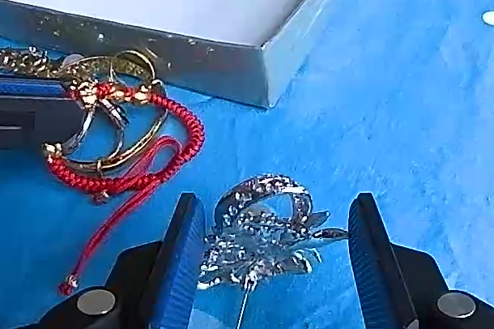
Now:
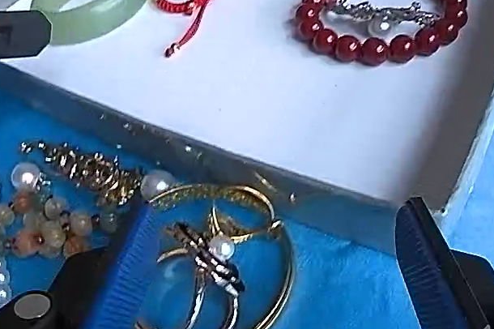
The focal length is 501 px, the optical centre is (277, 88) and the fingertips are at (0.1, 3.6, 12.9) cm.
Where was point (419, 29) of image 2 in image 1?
out of view
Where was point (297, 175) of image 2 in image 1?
[166, 32]
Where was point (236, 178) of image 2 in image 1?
[127, 45]
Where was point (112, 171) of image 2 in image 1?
[41, 60]
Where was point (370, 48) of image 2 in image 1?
out of view
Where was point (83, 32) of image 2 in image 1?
out of view
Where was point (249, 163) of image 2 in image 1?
[137, 30]
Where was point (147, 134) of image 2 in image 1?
[63, 22]
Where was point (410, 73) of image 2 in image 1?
out of view
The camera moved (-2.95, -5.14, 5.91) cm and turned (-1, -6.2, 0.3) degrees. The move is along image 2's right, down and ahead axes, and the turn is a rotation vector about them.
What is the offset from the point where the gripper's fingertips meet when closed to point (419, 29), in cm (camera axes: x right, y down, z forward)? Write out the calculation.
Same point in image 1: out of view, so can't triangulate
Depth ~ 21.4 cm
Right of the camera ~ 6.3 cm
Down from the camera ~ -2.6 cm
From the fingertips = (right, down, depth) - fingertips = (6.3, -2.6, 21.4) - (0.1, 3.6, 12.9) = (6.2, -6.2, 8.5) cm
Would closing now pinch that exact spot? no
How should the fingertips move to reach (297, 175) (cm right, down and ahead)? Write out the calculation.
Same point in image 1: (166, 32)
Lens distortion: small
Without the rotation = (166, 32) rotated by (1, 6.2, -0.3) degrees = (221, 25)
Shift in y = 25 - 175 = -150 px
Pixels from centre = 25 - 88 = -63 px
Depth = (focal length * move down - pixels from centre * move ahead) / shift = (501 * (-5.14) - (-63) * 5.91) / (-150) = (-2575.14 - (-372.33)) / (-150) = -2202.81 / (-150) = 14.7 cm
Right of the camera = (x - centre x) * depth / focal length = (297 - 277) * 14.7 / 501 = 0.6 cm
Down from the camera = (y - centre y) * depth / focal length = (175 - 88) * 14.7 / 501 = 2.6 cm
From the fingertips = (right, down, depth) - fingertips = (0.6, 2.6, 14.7) - (0.1, 3.6, 12.9) = (0.5, -1.0, 1.8) cm
Would closing now pinch that exact spot? no
